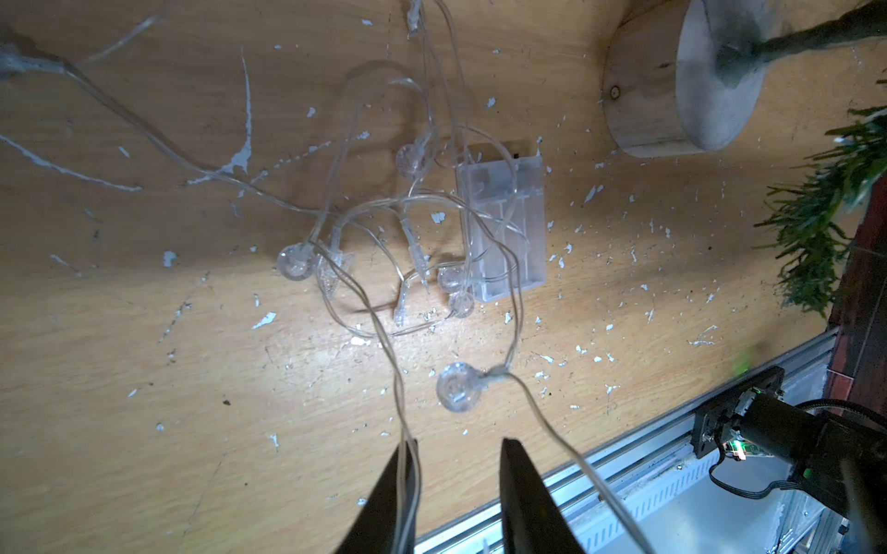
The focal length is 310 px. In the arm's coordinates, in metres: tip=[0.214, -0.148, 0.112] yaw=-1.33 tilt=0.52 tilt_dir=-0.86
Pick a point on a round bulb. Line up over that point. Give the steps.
Round bulb: pixel (297, 256)
Where the gripper would land: (374, 331)
Gap right in the picture: about -0.036 m
Gap up in the picture: about 0.046 m
Picture right, in the arm's axes = (cos(yaw), sin(yaw)) = (cos(-1.33), sin(-1.33)) = (0.238, -0.971)
Picture up, in the arm's axes = (-sin(yaw), cos(yaw)) = (0.971, 0.238)
Move = gap right * picture right + gap up * picture up = -0.036 * (0.238, -0.971) + 0.046 * (0.971, 0.238) = (0.036, 0.046) m
New position = tip + move = (0.214, -0.148) + (0.036, 0.046) = (0.250, -0.102) m
Length of the move = sqrt(0.036^2 + 0.046^2) = 0.058 m
Already lined up (within 0.02 m)? 0.058 >= 0.02, so no
